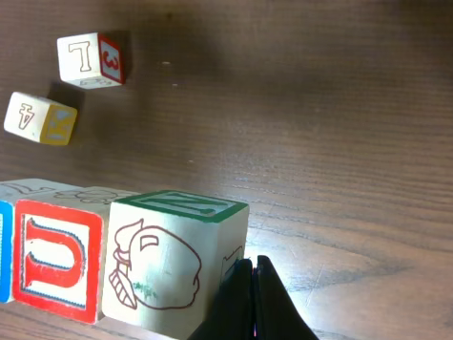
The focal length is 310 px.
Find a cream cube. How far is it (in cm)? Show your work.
Position in the image: (88, 52)
Edge pixels: (59, 64), (120, 57)
Size in pixels = √((120 - 59)² + (64 - 57)²) = 61 px
Actual size ≈ 4.1 cm
Depth = focal length × actual size / size in pixels = 310 × 4.1 / 61 = 20.8 cm
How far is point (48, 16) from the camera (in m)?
0.240
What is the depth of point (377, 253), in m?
0.214
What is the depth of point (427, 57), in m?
0.202
